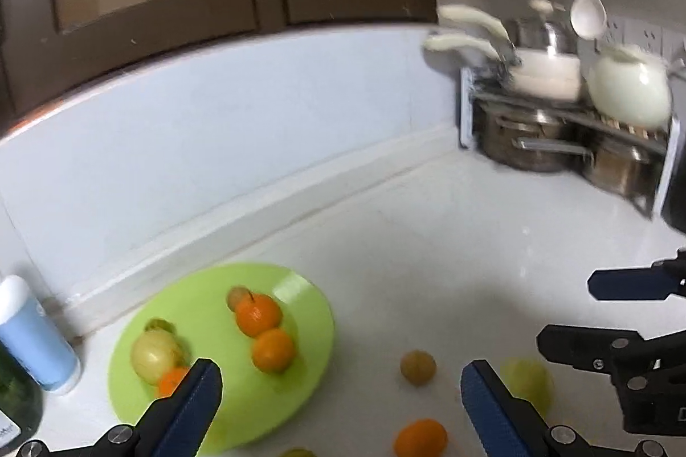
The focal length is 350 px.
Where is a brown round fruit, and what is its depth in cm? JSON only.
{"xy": [419, 367], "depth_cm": 24.8}
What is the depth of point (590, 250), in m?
0.36
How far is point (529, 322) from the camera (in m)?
0.29
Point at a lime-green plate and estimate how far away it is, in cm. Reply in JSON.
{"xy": [258, 400], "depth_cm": 25.1}
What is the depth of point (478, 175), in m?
0.55
